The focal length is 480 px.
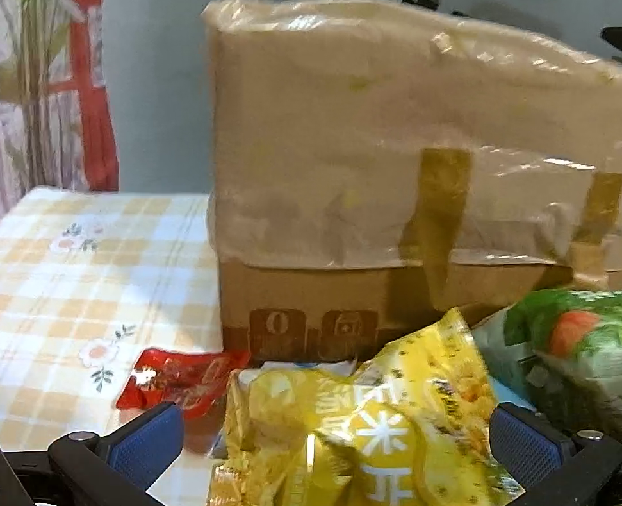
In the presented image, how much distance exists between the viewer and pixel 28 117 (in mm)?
561

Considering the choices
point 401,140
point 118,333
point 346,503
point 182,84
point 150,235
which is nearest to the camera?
point 346,503

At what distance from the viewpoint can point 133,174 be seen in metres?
1.177

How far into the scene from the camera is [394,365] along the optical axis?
0.603 feet

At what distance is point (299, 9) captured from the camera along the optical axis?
0.699 feet

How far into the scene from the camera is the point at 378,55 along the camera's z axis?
214mm

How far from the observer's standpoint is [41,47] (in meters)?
0.555

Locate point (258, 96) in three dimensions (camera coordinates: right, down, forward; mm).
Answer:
(-26, -75, 223)

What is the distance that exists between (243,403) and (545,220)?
0.665 feet

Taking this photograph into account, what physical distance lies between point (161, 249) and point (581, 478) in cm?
42.1

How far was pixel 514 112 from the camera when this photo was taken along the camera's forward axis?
22.9cm

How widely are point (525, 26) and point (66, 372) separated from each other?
151.5 cm

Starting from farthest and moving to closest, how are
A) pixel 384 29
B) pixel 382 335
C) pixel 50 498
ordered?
pixel 382 335, pixel 384 29, pixel 50 498

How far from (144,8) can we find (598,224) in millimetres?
1103

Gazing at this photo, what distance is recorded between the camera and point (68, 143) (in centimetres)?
67.5

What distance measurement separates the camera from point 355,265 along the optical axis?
276 mm

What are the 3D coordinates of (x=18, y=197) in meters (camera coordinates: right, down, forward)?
(-0.401, -0.084, 0.571)

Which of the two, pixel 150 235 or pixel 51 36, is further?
pixel 51 36

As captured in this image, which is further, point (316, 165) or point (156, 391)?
point (156, 391)

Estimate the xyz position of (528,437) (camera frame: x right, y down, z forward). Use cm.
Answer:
(5.2, 4.3, 10.0)

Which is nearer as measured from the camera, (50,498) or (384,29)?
(50,498)

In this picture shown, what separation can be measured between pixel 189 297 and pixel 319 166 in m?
0.190

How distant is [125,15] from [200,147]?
0.450 m
